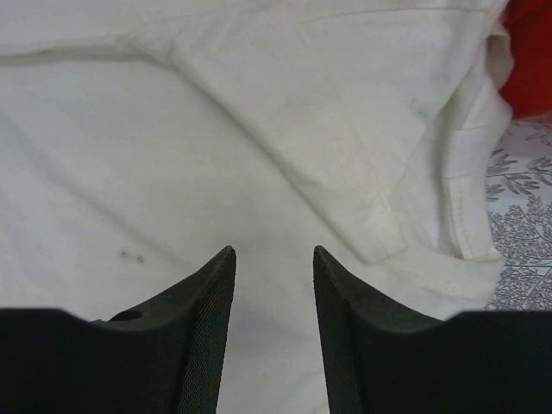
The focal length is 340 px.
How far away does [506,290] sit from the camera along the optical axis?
24.8 cm

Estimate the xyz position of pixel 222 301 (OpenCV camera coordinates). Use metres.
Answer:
(-0.018, 0.030, 0.110)

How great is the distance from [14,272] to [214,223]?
13.9 cm

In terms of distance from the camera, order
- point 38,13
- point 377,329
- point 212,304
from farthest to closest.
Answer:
point 38,13, point 212,304, point 377,329

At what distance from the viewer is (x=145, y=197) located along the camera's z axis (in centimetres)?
22.6

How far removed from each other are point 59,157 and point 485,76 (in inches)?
11.16

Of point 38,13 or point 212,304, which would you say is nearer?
point 212,304

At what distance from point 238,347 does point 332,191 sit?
129 millimetres

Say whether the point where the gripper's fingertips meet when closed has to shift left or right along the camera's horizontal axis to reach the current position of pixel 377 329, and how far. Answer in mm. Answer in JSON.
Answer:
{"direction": "right", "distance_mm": 19}

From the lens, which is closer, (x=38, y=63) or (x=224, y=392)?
(x=38, y=63)

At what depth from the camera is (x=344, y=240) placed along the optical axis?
0.24m

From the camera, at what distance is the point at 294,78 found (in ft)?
0.74

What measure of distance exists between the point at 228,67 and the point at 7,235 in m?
0.18

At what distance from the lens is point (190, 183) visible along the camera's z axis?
0.23 metres

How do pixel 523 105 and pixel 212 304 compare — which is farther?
pixel 523 105

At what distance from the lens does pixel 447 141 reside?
0.23m

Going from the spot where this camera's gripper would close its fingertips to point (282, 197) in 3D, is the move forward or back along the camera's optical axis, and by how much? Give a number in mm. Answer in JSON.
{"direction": "forward", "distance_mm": 83}

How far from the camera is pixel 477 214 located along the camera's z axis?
9.47 inches

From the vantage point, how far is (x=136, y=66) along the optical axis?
21.7 cm

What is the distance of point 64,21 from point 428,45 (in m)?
0.24

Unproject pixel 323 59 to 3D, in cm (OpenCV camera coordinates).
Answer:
(3.1, -10.1, 22.4)

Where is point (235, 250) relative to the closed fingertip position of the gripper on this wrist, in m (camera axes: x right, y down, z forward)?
(-0.026, 0.008, 0.085)

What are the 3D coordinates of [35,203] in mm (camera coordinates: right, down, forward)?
(-159, -5, 222)

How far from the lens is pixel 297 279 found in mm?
238

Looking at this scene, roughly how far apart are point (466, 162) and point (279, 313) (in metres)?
0.17

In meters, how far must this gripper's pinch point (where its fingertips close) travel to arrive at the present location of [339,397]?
0.07

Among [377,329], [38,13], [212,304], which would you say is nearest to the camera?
[377,329]
